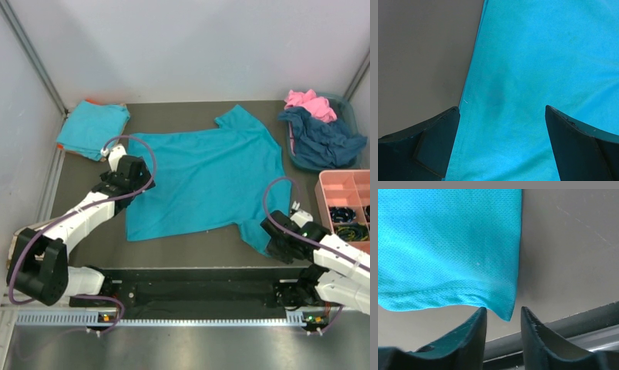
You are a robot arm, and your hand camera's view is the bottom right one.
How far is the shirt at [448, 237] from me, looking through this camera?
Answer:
around 138 mm
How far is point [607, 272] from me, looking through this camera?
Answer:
around 133 mm
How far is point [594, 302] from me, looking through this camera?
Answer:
around 146 mm
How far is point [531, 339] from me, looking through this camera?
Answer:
around 85 mm
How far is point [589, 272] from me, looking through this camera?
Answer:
around 135 mm
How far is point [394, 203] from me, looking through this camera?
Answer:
around 132 mm
